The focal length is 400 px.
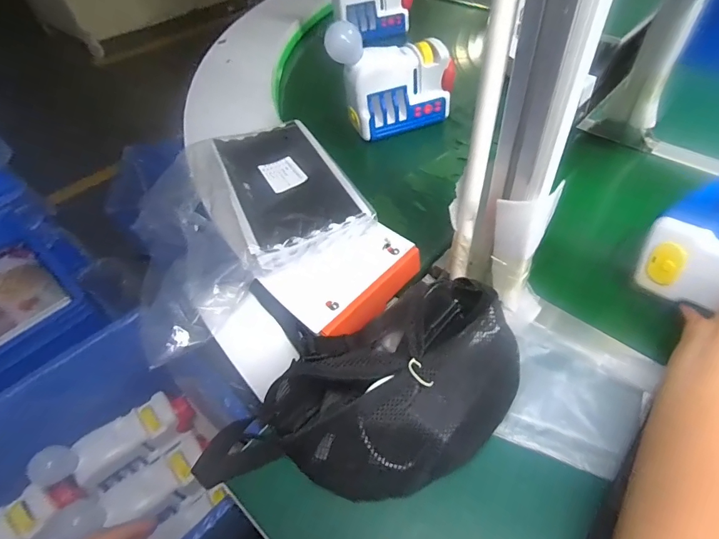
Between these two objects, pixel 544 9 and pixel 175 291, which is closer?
pixel 544 9

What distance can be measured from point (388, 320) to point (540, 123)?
0.829 ft

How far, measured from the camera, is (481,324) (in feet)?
1.261

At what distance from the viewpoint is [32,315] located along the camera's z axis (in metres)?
0.839

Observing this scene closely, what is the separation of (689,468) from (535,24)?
340 mm

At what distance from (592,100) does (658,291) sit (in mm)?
533

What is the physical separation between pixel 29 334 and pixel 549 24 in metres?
0.957

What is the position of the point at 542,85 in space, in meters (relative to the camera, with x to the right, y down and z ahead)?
(0.142, -0.142, 0.297)

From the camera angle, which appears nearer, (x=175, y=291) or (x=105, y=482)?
(x=175, y=291)

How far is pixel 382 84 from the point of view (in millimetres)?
702

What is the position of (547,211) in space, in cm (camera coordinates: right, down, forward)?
(18.6, -5.7, 38.0)

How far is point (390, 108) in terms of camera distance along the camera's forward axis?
729mm

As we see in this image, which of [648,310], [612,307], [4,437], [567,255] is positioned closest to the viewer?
[648,310]

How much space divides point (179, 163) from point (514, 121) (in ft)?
1.701

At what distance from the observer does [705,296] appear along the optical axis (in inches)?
15.62

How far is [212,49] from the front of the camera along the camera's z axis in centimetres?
101.1

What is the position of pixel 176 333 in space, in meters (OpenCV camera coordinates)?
(-0.199, 0.071, 0.469)

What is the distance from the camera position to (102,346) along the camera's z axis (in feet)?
2.581

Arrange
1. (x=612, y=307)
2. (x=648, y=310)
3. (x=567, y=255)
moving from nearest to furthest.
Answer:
(x=648, y=310)
(x=612, y=307)
(x=567, y=255)

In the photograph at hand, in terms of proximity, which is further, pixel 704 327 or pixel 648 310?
pixel 648 310

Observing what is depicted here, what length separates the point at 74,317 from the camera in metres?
0.844

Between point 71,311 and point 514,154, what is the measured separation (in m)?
0.871

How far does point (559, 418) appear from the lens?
15.44 inches
